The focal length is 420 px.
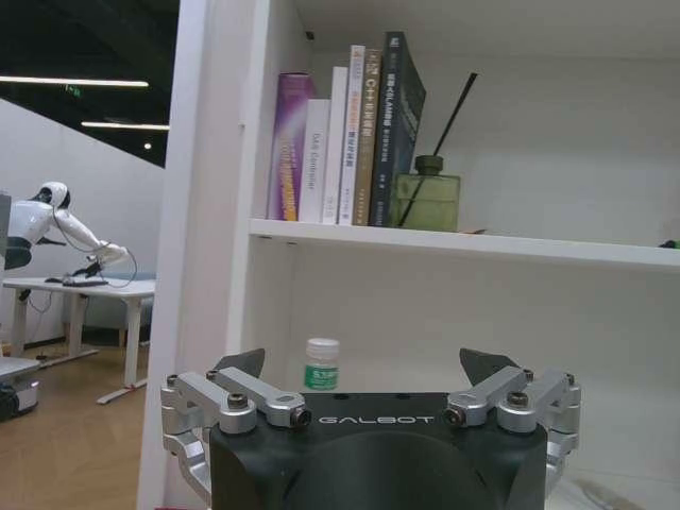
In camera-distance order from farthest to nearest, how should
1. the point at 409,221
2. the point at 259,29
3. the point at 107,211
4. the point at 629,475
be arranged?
the point at 107,211, the point at 629,475, the point at 409,221, the point at 259,29

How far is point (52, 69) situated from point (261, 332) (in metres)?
7.166

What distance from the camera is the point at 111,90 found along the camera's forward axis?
20.310 ft

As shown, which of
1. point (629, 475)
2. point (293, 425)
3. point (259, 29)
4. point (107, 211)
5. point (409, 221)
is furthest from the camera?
point (107, 211)

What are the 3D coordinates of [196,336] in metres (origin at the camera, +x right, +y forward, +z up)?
(-0.268, 0.769, -0.140)

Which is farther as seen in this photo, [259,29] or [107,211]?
[107,211]

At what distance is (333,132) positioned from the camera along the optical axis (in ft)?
1.770

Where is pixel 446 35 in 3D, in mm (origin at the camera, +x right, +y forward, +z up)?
(165, 647, 352)

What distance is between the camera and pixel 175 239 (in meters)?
0.759

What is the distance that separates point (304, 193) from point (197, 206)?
0.310m

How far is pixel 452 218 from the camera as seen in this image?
578 millimetres

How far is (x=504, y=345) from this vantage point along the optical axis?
0.686m

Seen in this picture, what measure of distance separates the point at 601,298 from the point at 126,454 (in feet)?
7.214

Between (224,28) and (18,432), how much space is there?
2.444 m

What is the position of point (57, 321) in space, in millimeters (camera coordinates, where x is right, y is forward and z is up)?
(-2668, 3902, -573)

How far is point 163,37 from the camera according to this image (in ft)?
16.749

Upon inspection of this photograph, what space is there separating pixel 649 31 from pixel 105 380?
3515 mm

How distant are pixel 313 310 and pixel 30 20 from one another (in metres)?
6.488

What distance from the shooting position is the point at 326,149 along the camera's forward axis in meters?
0.545

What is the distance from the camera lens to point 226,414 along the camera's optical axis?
12.7 centimetres

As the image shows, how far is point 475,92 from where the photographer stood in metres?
0.698

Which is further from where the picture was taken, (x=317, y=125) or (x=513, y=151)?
(x=513, y=151)

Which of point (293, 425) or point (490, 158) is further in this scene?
point (490, 158)
